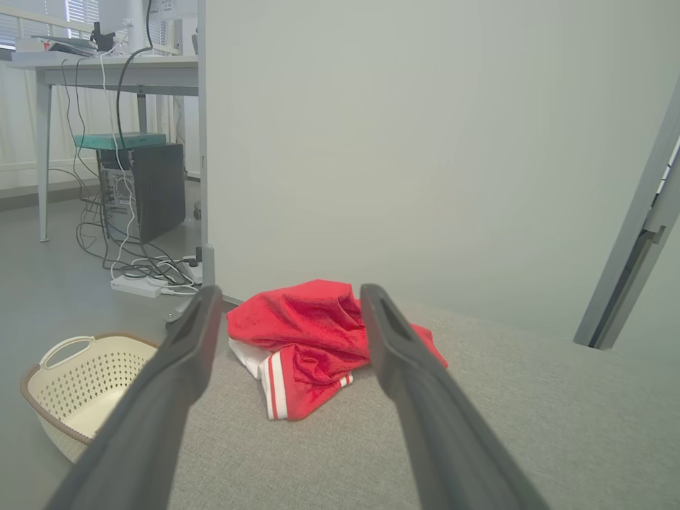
Query: farther from camera: the spot at pixel <642, 175> than the spot at pixel <206, 83>?
[1] Yes
[2] No
Result: [2]
Query: Range to the spot at pixel <251, 415>?
[1] 9.3 cm
[2] 30.3 cm
[3] 16.8 cm
Result: [2]
Query: How far does the spot at pixel <416, 74> sit from the spot at pixel <52, 399>?
[1] 99.9 cm
[2] 213.1 cm
Result: [1]
